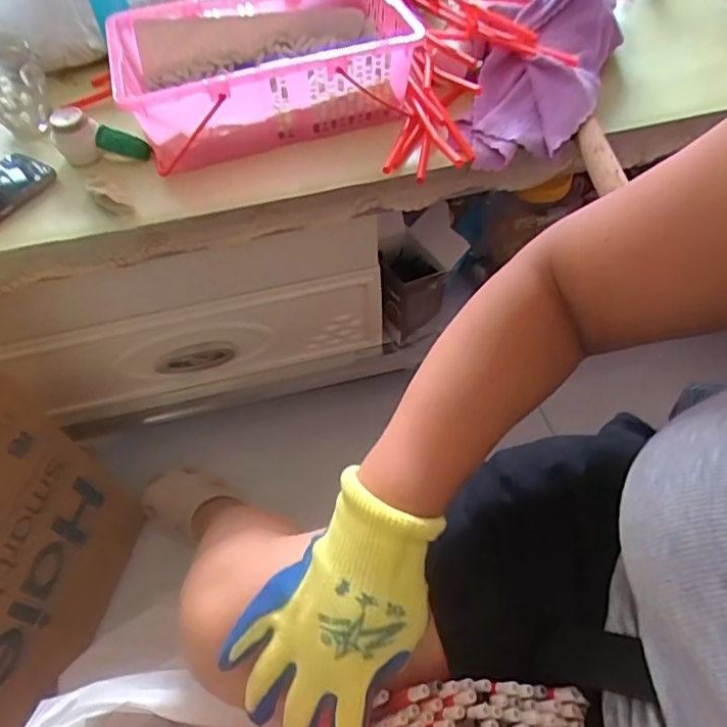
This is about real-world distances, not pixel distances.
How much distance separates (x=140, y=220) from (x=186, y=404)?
1.251 feet

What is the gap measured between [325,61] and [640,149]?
0.373 m

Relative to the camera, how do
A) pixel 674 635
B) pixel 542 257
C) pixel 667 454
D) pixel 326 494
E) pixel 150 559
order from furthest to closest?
pixel 326 494, pixel 150 559, pixel 542 257, pixel 667 454, pixel 674 635

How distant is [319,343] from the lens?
33.99 inches

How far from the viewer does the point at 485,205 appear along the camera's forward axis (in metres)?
0.966

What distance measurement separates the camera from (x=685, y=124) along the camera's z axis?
0.665 metres

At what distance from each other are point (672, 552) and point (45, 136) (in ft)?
2.525

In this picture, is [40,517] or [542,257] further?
[40,517]

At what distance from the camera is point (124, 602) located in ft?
2.752

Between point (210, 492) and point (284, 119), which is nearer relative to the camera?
point (284, 119)

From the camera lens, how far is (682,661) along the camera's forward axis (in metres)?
0.258

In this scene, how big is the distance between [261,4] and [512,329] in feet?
1.828

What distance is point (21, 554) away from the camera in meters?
0.641

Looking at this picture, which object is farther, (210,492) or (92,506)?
(210,492)

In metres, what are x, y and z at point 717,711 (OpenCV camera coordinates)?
(0.144, 0.142, 0.241)

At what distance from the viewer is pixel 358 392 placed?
99.8 cm

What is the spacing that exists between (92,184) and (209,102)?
15.7 centimetres

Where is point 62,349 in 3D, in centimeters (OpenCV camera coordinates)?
(-39.9, -1.8, 73.9)

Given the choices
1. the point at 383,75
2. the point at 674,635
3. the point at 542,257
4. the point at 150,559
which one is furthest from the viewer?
the point at 150,559

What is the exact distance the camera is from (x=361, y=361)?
3.038 ft

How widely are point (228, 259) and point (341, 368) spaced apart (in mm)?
310

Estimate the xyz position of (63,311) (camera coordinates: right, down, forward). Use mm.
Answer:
(-366, -63, 681)

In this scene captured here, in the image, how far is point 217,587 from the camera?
44.2 cm
